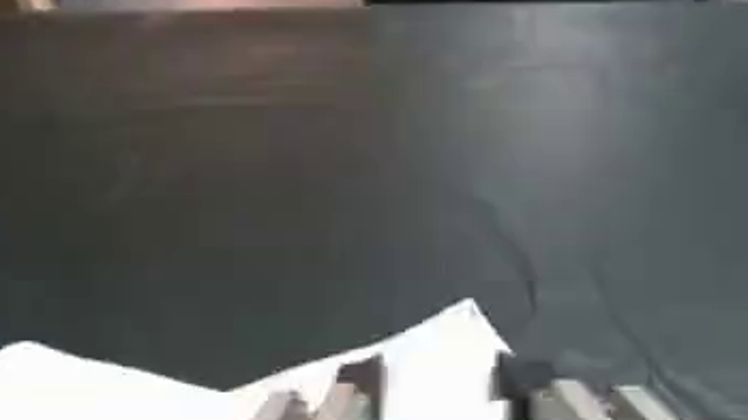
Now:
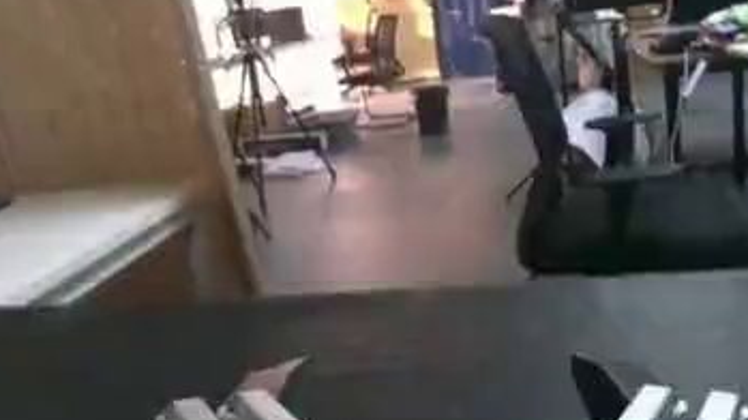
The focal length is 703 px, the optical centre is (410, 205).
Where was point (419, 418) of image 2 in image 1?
[65, 178]
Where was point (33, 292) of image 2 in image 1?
out of view
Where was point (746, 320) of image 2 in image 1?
[541, 62]
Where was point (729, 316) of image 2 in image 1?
[522, 56]
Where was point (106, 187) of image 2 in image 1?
out of view
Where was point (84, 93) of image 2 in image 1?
out of view
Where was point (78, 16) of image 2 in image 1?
out of view
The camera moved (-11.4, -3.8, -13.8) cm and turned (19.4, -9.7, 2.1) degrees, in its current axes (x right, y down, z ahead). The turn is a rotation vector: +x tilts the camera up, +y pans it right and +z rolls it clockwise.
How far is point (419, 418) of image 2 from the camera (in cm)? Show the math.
Match in image 1: (65, 178)
Lens distortion: small
With the camera's turn undone = (65, 178) rotated by (-19.4, 9.7, -2.1) degrees = (195, 427)
Shift in x = 195 - 419 = -224 px
Pixels from centre = 195 - 410 = -215 px
Depth = (focal length * move right - pixels from centre * move ahead) / shift = (703 * (-11.4) - (-215) * (-13.8)) / (-224) = (-8014.2 - 2967) / (-224) = -10981.2 / (-224) = 49.0 cm
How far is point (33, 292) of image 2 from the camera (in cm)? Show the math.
Match in image 1: out of view, so can't triangulate
Depth ≈ 93.1 cm
